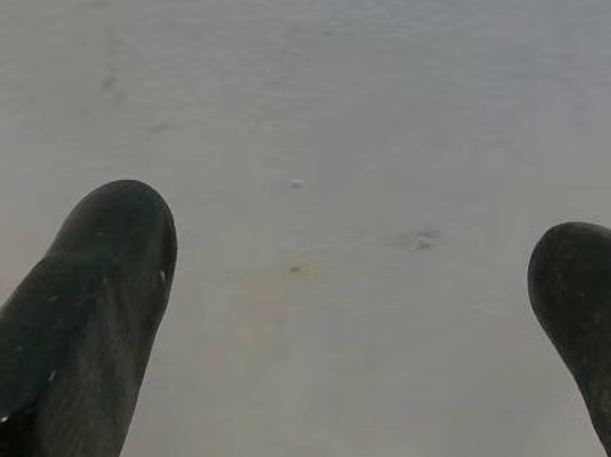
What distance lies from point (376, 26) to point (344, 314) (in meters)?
0.18

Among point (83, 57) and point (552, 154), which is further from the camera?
point (552, 154)

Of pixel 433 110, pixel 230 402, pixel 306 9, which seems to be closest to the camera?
pixel 306 9

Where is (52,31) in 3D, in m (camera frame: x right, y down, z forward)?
(-0.113, -0.089, 0.262)

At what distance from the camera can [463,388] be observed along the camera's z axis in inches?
16.91

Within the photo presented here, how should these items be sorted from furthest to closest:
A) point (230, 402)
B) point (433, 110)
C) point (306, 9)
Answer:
point (230, 402) → point (433, 110) → point (306, 9)

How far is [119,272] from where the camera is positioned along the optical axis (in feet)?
0.25

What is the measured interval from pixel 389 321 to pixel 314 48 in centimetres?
19.0

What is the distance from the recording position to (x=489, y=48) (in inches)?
11.14

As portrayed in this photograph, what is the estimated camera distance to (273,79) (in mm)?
284

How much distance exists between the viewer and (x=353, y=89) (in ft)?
0.95

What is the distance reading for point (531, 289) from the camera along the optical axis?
0.340 feet

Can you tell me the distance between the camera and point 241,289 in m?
0.36

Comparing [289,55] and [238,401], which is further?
[238,401]

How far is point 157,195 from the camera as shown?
3.97 inches

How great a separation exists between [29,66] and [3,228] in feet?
0.32

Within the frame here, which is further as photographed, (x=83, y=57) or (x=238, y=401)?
(x=238, y=401)

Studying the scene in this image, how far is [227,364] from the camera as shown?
0.40 m

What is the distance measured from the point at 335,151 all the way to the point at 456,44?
0.08 metres

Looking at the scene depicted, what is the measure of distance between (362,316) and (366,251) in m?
0.05

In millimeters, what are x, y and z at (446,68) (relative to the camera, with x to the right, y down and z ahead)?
(70, -79, 288)

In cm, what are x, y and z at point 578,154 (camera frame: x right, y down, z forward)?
(15.2, -4.1, 32.2)

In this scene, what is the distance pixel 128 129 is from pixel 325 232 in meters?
0.12
